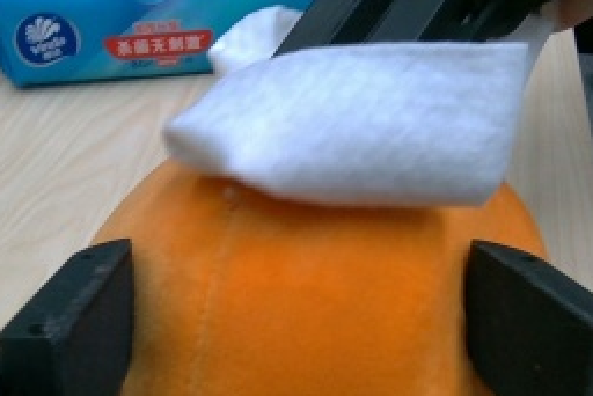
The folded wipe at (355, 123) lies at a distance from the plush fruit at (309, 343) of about 34 millimeters.
